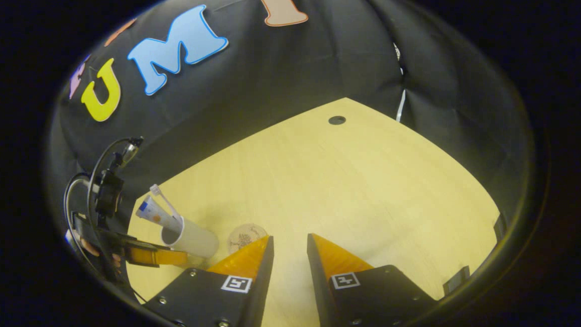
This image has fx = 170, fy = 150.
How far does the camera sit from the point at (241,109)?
522 millimetres

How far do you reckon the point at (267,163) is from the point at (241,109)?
245 millimetres

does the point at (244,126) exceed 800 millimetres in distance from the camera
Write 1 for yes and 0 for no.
0

